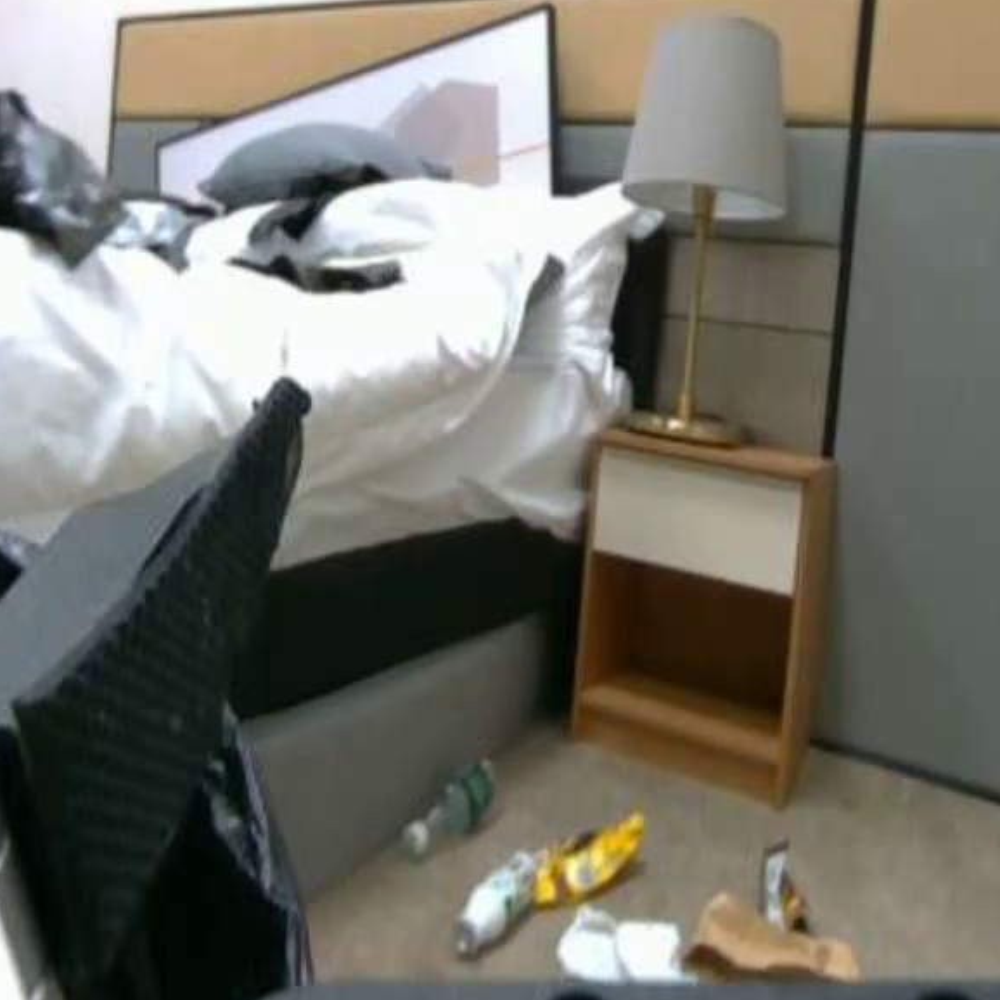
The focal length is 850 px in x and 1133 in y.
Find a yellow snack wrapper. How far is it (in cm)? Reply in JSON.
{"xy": [582, 864], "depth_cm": 105.4}
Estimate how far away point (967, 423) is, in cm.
147.2
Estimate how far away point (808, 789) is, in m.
1.408
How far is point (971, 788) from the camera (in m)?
1.482
